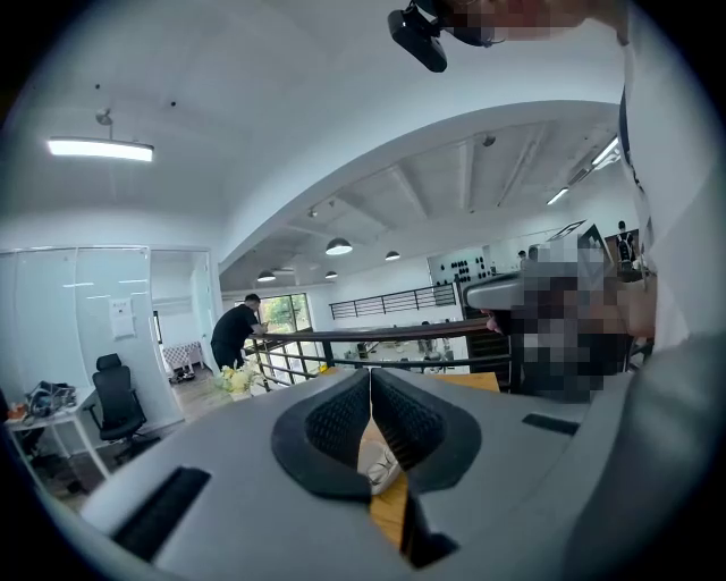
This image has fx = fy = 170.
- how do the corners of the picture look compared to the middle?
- dark and vignetted
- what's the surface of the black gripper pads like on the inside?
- the inner faces have a bumpy, grid-like texture.
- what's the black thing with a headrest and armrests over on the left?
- an office chair
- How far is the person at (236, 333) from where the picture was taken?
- 1.68 metres.
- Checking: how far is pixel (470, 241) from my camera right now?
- 6.44 metres.
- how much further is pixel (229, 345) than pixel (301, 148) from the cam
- 0.25 metres.
